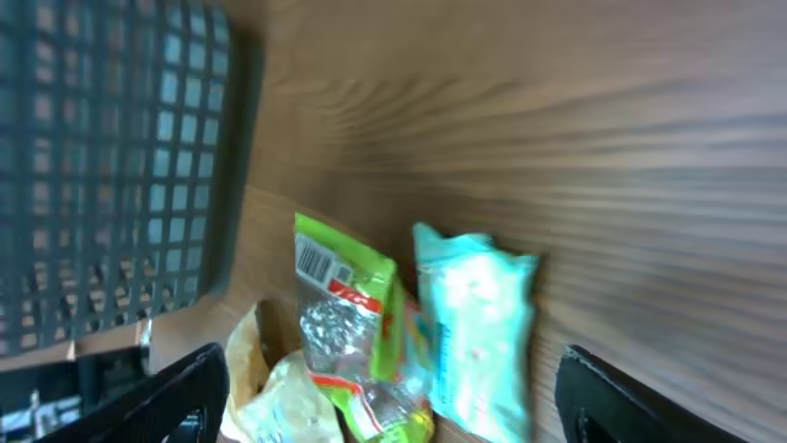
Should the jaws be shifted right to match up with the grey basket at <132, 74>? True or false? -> false
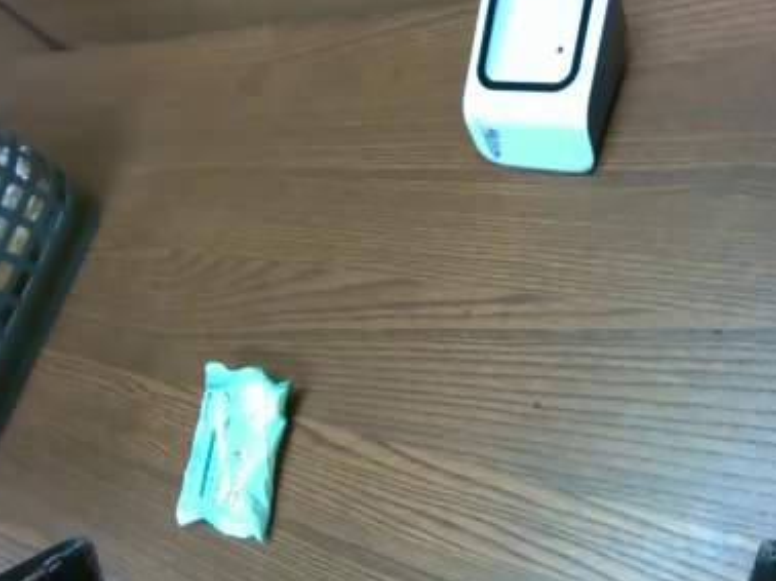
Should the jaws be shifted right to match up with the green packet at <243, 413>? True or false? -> false
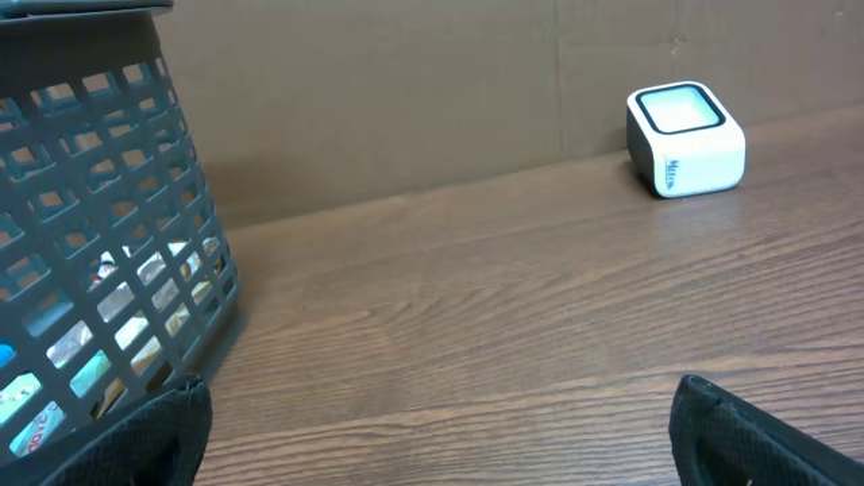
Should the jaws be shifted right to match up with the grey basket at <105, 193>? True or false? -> false
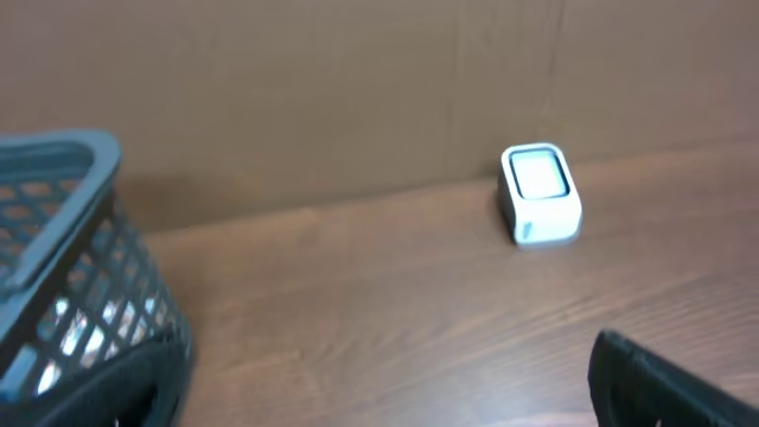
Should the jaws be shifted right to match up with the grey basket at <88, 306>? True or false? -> false
